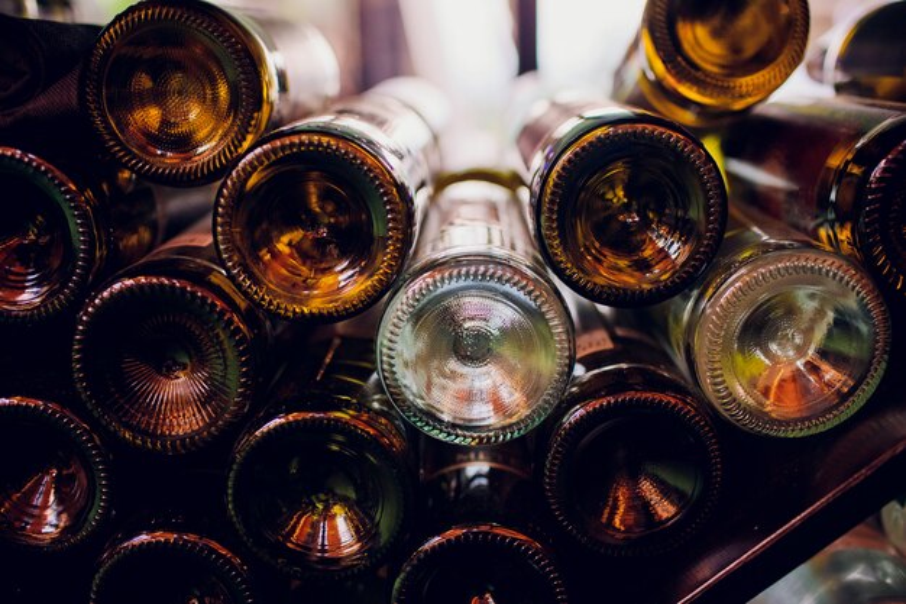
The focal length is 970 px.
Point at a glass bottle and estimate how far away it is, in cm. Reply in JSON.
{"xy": [476, 320], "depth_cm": 38.7}
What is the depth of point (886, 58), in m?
0.493
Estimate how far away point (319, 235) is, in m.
0.393
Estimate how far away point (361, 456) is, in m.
0.405
